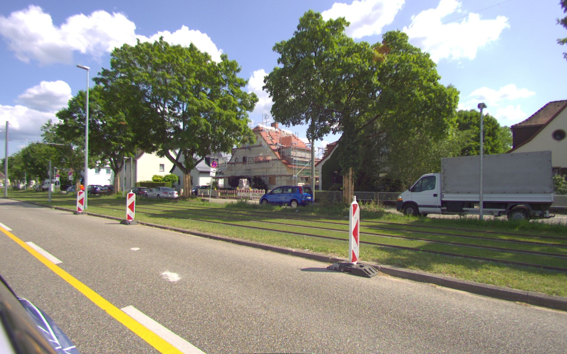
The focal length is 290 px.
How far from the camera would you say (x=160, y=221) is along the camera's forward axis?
39.2ft

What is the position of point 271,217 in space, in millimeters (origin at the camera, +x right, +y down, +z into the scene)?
(-379, 1921, 14035)

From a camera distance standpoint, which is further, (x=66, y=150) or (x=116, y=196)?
(x=66, y=150)

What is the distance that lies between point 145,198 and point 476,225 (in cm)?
2732

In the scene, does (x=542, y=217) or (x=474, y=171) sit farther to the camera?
(x=474, y=171)

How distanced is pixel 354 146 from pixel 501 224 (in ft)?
25.2

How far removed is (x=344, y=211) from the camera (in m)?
14.7

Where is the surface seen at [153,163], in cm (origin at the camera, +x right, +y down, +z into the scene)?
(-2685, -256, 6281)

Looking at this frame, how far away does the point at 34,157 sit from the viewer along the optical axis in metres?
63.4

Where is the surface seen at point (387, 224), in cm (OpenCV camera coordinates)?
(423, 185, 1153)

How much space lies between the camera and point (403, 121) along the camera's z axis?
557 inches

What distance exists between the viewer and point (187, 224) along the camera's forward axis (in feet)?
37.7

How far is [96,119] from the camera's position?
34.8m

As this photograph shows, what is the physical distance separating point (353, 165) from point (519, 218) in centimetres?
778

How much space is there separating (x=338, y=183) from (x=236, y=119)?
1204 centimetres

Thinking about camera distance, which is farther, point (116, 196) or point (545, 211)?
point (116, 196)

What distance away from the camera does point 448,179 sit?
13.1m

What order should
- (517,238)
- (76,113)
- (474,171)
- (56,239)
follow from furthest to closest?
(76,113), (474,171), (517,238), (56,239)

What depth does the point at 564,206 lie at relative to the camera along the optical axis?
53.4 feet

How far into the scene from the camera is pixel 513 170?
1166cm

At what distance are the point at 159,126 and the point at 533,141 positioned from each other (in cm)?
2920

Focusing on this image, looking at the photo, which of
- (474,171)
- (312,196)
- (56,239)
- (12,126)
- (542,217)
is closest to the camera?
(56,239)

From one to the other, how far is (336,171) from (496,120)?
956 inches
